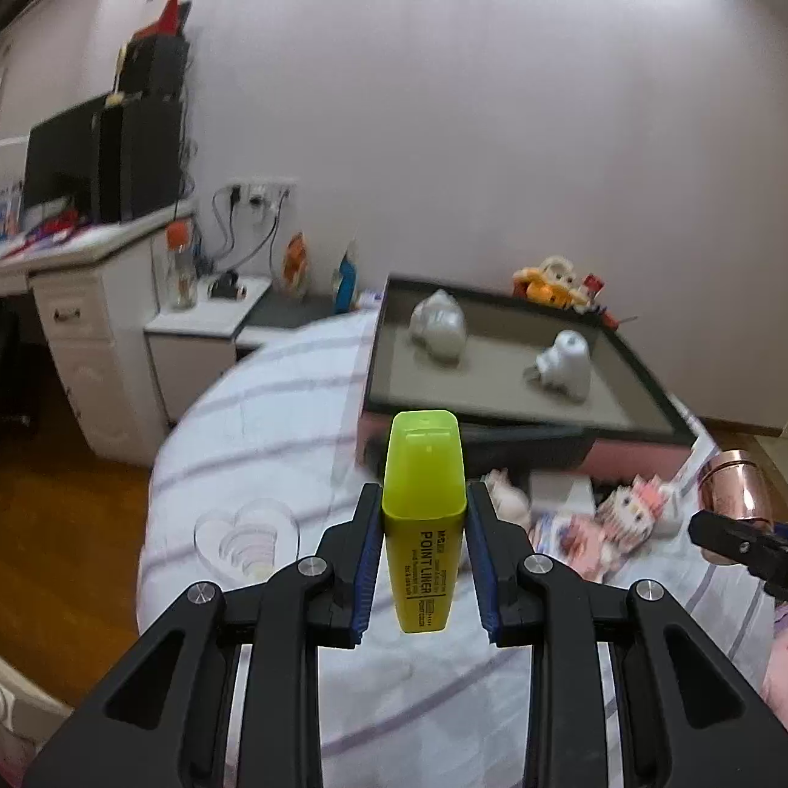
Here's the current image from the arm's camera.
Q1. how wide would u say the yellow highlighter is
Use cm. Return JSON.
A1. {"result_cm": 2.2}

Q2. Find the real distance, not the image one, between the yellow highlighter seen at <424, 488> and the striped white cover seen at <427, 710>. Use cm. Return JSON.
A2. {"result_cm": 12.5}

